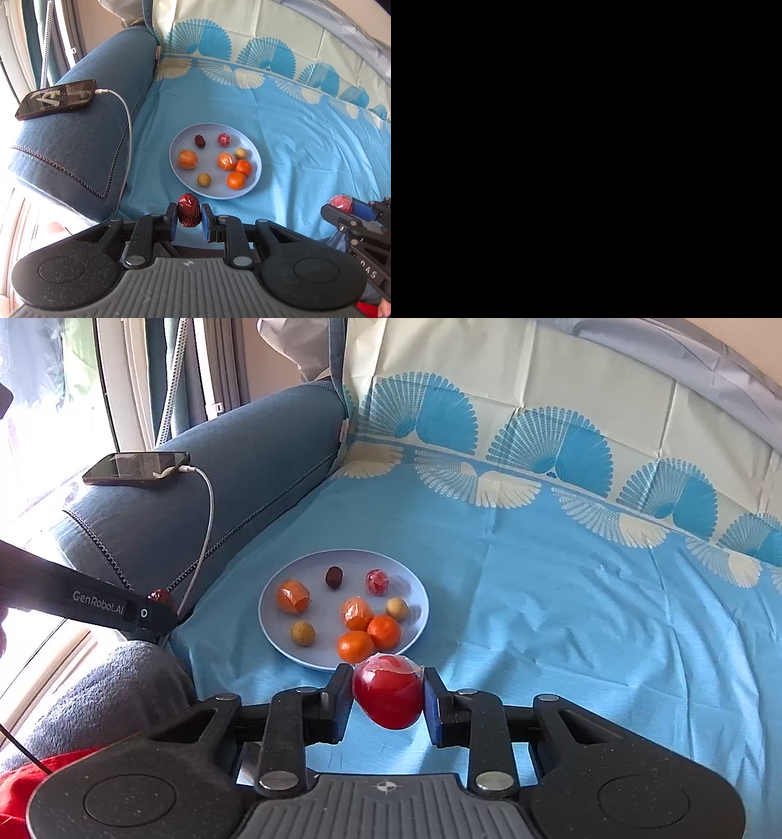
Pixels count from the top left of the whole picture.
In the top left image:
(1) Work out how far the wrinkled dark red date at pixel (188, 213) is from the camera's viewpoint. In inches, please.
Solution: The wrinkled dark red date at pixel (188, 213) sits about 5.5 in away.
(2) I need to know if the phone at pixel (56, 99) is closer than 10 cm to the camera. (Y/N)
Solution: N
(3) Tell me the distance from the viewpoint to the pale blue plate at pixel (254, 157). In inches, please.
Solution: Its depth is about 15.5 in.
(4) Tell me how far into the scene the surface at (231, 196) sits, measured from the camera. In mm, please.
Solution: That's 332 mm.
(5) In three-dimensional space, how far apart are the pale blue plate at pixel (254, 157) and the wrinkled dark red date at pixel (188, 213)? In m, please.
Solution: Approximately 0.299 m.
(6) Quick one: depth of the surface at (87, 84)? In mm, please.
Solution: It's about 266 mm away.
